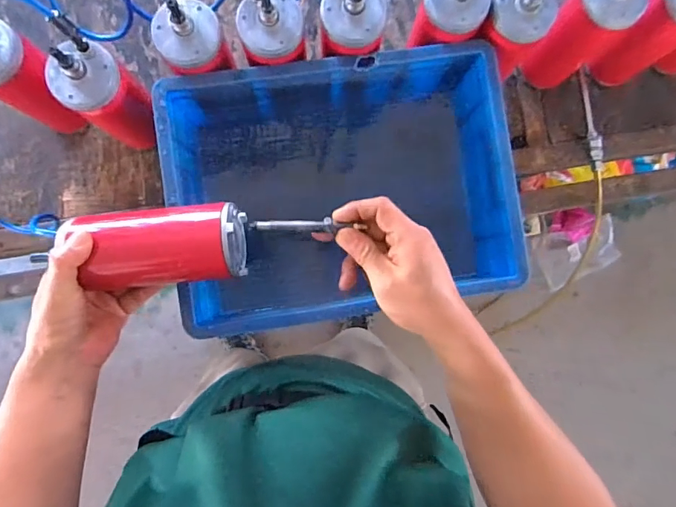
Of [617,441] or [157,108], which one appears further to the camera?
[617,441]

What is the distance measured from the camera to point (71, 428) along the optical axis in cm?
38.6

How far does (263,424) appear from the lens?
0.38 metres

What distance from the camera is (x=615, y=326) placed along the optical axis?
146.3cm

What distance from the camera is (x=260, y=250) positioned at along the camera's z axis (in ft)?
1.99

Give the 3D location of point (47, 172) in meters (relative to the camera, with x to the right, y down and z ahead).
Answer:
(-0.415, -0.116, 0.611)

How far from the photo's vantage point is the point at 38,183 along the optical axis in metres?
0.61

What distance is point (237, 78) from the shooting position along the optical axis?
49.1 cm

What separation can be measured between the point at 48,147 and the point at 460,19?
1.887ft

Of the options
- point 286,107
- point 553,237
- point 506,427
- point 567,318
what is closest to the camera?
point 506,427

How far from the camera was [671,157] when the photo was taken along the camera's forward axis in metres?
1.24

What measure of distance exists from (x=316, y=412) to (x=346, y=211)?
7.56 inches

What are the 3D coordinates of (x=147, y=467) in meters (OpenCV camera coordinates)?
(-0.172, 0.193, 0.385)

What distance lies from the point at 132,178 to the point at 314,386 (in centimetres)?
40.0

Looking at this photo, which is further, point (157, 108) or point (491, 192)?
point (491, 192)

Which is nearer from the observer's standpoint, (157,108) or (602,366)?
(157,108)

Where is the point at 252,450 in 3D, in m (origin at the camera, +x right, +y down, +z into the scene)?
(-0.067, 0.156, 0.337)

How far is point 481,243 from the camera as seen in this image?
22.28 inches

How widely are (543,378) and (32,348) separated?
4.561ft

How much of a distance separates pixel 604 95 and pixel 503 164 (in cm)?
28.7

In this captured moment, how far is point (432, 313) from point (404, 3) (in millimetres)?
511

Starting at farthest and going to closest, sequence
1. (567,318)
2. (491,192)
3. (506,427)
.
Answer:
(567,318) > (491,192) > (506,427)

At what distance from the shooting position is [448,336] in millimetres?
376
